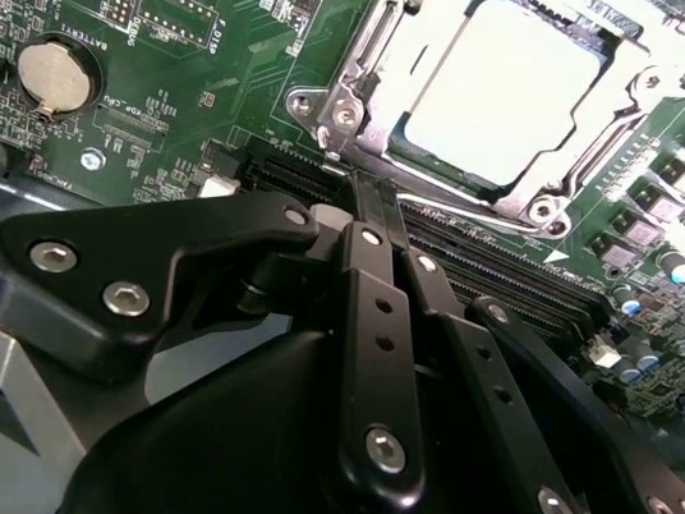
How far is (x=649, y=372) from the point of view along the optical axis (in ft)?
0.704

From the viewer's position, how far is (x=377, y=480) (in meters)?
0.061

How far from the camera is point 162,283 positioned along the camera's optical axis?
0.076 metres

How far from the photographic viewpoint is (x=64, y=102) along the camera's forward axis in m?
0.140

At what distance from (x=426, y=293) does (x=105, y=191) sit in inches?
4.53

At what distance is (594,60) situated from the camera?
131 mm

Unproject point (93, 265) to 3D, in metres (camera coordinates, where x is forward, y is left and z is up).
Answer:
(0.072, 0.036, -0.001)

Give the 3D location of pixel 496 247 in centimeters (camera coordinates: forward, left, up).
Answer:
(17.6, -5.3, 0.3)

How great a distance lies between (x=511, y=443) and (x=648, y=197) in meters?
0.121

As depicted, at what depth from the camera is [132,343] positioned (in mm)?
66

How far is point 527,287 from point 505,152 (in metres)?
0.060

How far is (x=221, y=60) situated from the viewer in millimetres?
139

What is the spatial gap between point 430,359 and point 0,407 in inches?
2.85

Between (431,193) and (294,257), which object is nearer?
(294,257)

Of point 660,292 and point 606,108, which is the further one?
point 660,292

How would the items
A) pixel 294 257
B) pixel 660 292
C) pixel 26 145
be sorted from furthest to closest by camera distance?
1. pixel 660 292
2. pixel 26 145
3. pixel 294 257

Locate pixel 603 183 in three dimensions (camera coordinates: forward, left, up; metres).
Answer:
(0.162, -0.083, 0.023)

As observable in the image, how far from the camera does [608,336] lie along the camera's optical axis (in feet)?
0.601

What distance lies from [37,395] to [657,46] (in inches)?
6.33

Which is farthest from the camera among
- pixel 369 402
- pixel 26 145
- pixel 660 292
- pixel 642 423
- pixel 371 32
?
pixel 642 423

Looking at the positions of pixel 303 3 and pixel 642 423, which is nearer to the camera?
pixel 303 3

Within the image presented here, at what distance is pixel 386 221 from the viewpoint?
5.17 inches

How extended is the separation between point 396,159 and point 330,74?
3.2 cm
